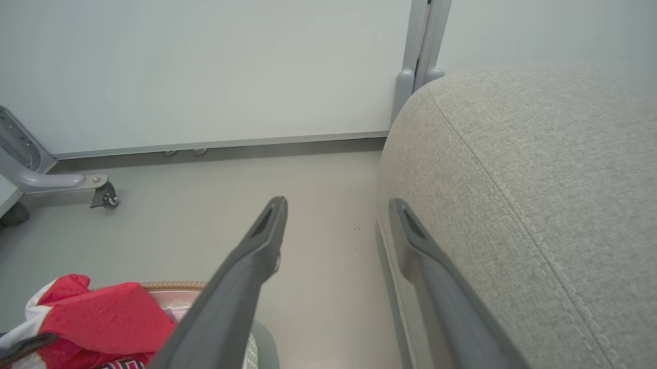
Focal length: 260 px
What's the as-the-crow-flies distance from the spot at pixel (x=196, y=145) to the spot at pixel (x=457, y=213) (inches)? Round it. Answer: Roughly 26 inches in a straight line.
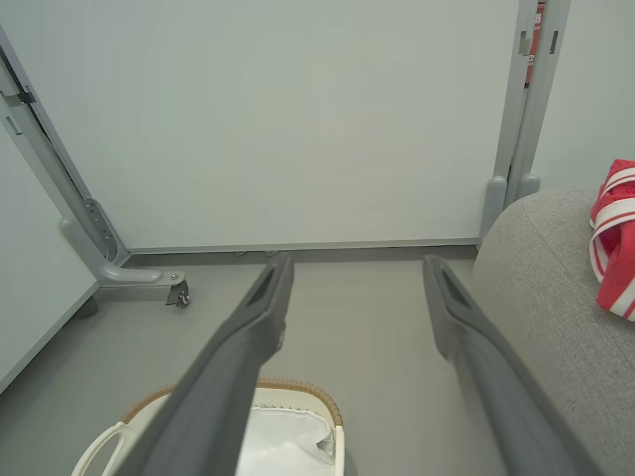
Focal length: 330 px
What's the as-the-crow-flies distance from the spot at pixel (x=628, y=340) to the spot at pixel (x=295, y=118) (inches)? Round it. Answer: Roughly 24 inches in a straight line.
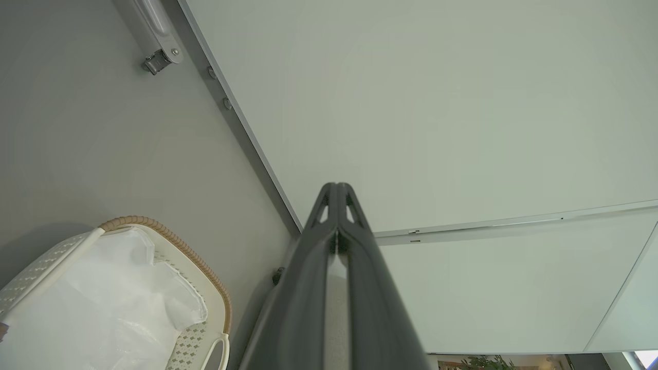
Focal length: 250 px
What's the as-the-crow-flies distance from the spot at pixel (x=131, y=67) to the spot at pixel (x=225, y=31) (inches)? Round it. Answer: Roughly 9 inches in a straight line.
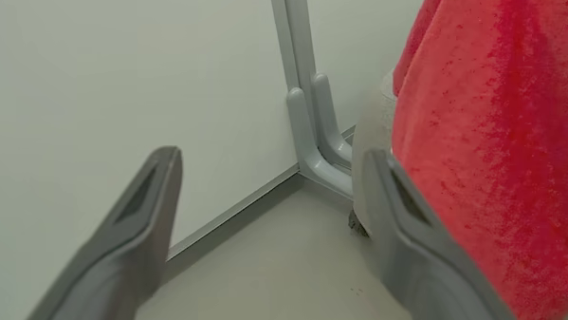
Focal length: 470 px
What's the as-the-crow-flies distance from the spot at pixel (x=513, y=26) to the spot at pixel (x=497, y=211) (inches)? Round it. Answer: Roughly 3 inches in a straight line.
